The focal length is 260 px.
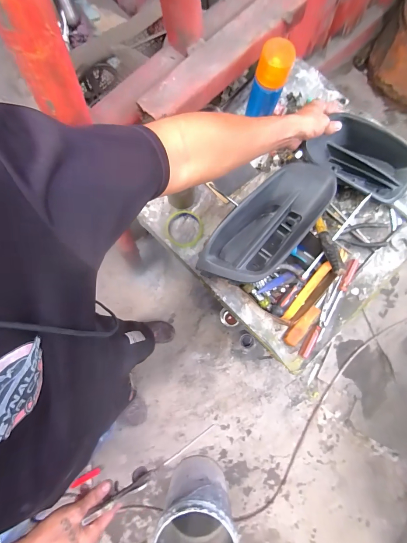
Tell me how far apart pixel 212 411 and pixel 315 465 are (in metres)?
0.535

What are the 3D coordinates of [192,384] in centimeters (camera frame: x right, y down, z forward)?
(-5.5, 55.7, 128.2)

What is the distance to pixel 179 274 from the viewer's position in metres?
1.366

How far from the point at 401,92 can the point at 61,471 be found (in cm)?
206.2

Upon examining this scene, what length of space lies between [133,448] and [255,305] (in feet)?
3.539

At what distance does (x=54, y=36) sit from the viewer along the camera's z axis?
1.067 feet

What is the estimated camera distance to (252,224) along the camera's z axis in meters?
0.540

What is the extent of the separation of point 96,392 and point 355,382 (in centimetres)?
132.5

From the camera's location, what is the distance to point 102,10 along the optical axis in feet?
3.377

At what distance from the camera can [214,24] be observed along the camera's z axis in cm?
51.3

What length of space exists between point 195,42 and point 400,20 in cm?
139.5

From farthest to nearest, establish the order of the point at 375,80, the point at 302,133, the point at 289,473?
the point at 375,80
the point at 289,473
the point at 302,133

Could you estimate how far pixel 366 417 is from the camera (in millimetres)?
1229

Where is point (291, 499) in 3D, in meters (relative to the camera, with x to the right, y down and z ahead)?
(0.406, 1.048, 1.193)

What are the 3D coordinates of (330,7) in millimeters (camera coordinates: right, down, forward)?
(516, -1073, 1055)

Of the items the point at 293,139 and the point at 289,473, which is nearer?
the point at 293,139

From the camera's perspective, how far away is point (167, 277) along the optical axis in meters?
1.367

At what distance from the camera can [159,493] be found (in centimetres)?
120.7

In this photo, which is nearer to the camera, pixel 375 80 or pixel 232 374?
pixel 232 374

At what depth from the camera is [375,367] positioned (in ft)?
4.209

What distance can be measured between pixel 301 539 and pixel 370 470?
1.443ft

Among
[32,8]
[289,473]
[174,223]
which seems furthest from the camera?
[289,473]

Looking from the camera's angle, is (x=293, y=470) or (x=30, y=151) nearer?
(x=30, y=151)
